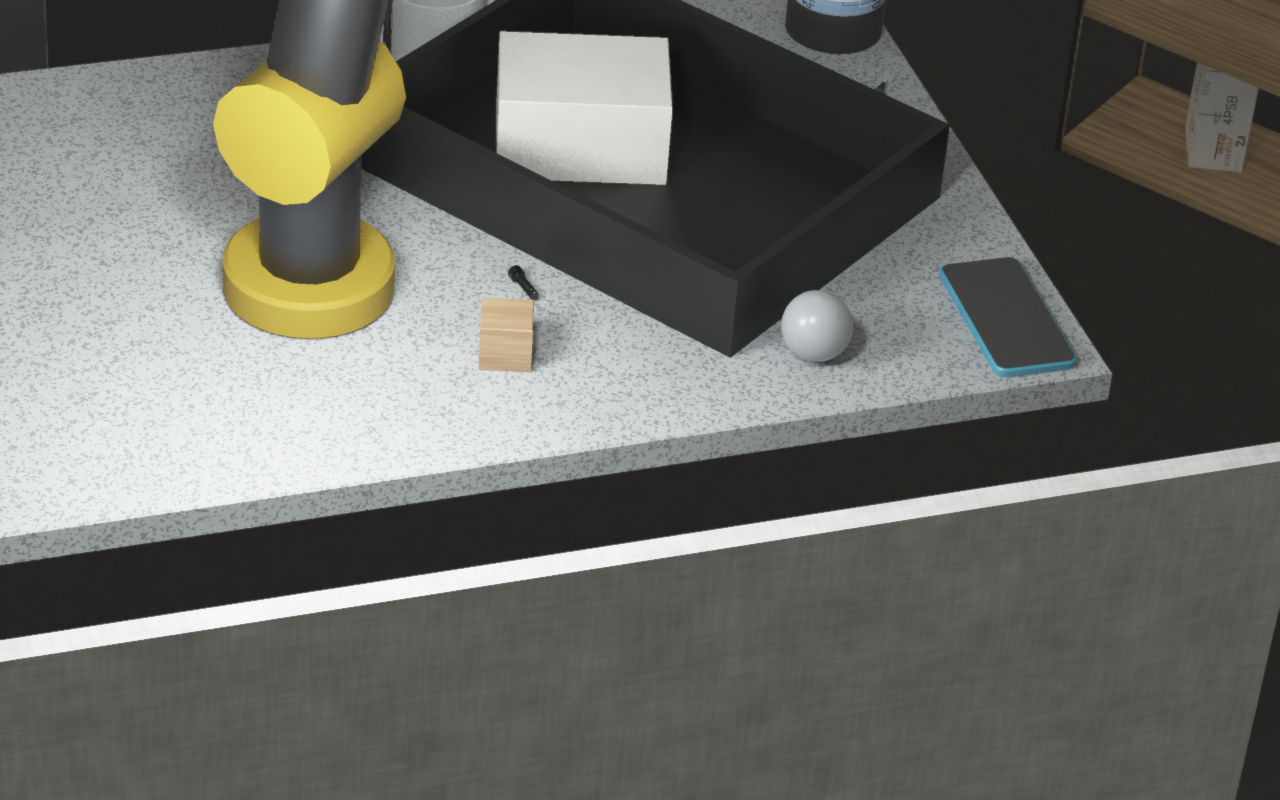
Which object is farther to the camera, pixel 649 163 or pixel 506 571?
pixel 649 163

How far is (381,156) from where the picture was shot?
3.04 meters

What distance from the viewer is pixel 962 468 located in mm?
4007

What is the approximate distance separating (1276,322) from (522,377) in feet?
5.37

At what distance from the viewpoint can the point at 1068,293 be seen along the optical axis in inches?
168.40

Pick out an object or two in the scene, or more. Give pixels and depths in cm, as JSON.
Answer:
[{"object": "phone", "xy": [1007, 317], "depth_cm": 294.1}, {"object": "cube", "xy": [506, 334], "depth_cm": 283.4}]

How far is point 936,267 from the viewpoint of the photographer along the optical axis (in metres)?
3.00

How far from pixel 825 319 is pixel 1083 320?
4.697 feet

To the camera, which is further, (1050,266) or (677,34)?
(1050,266)

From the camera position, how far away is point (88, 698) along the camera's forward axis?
7.851ft

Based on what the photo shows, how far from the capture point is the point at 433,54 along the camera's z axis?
3084 millimetres

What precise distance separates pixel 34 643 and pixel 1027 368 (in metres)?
0.90

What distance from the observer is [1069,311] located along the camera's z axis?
2.97 m

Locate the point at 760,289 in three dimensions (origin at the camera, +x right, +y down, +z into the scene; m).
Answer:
(0.095, -0.088, 2.881)

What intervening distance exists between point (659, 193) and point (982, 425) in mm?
1096

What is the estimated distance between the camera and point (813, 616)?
2552 millimetres

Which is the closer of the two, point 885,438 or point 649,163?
point 649,163

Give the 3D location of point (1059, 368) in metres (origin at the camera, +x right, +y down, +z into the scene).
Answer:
(0.335, -0.025, 2.901)
